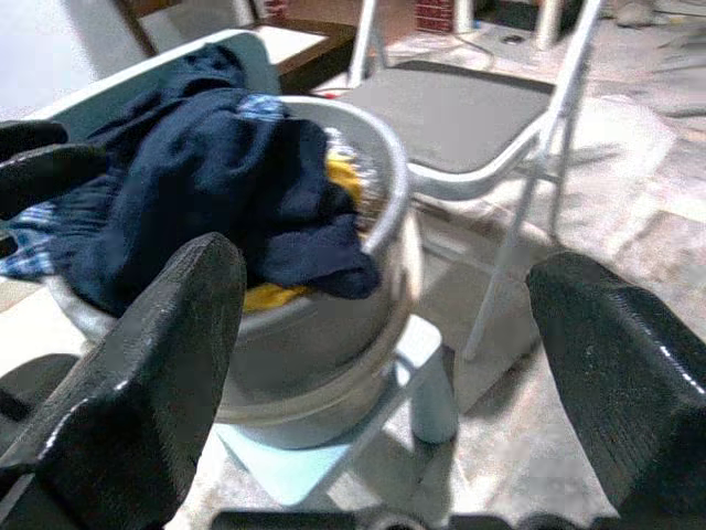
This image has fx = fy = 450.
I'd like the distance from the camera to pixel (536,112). I'd say 72.7 cm.
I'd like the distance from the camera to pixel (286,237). I'd say 27.6 cm.
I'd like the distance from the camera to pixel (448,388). I'd say 72.8 cm.
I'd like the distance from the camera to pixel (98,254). I'd say 30.6 cm.
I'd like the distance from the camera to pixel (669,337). I'd say 6.5 cm.
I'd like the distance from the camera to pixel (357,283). I'd say 28.2 cm.
